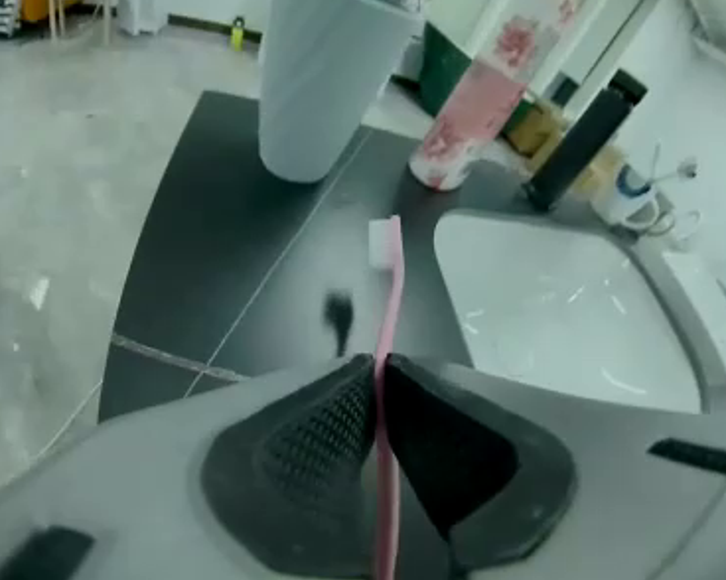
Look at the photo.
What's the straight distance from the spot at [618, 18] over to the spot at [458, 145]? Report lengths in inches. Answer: 169.5 inches
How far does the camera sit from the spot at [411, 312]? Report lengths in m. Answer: 0.183 metres
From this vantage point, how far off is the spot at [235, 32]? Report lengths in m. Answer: 1.523 metres
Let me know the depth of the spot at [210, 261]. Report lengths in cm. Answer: 15.0 centimetres
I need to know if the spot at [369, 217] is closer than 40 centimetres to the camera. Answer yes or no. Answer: Yes
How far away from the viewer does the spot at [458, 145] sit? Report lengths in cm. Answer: 20.7 centimetres
